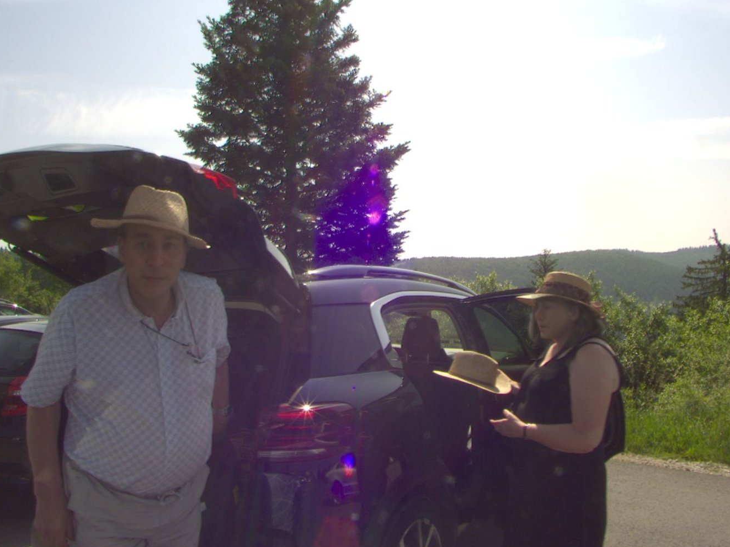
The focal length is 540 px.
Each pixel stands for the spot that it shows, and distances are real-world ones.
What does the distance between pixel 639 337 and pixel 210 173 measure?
1877cm

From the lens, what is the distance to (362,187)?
1411 cm

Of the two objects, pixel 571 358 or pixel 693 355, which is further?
pixel 693 355

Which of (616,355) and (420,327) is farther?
(420,327)

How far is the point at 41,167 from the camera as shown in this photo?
154 centimetres

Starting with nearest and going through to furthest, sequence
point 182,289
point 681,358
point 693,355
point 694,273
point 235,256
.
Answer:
point 182,289 < point 235,256 < point 693,355 < point 681,358 < point 694,273

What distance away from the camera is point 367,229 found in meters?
12.7

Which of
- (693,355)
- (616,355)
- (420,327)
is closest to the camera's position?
(616,355)

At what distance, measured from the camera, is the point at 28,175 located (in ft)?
5.19

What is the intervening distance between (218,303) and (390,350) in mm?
920

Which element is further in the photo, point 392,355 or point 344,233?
point 344,233

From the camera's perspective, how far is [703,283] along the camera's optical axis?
53602 mm

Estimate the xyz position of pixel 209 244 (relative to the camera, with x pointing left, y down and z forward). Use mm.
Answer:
(487, -87, 1692)

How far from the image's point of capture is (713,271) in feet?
176

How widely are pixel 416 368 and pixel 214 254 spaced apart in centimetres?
203

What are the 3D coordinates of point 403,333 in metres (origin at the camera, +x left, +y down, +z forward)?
(-0.24, 0.36, 3.38)

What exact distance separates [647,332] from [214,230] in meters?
19.8

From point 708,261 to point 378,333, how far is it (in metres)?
63.4

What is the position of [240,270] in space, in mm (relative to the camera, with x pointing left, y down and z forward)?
(419, -9, 1809)

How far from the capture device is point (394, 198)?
42.6 feet

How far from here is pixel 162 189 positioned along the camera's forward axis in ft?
4.25

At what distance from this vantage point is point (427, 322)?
3.35 meters

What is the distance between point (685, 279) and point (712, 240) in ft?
14.1
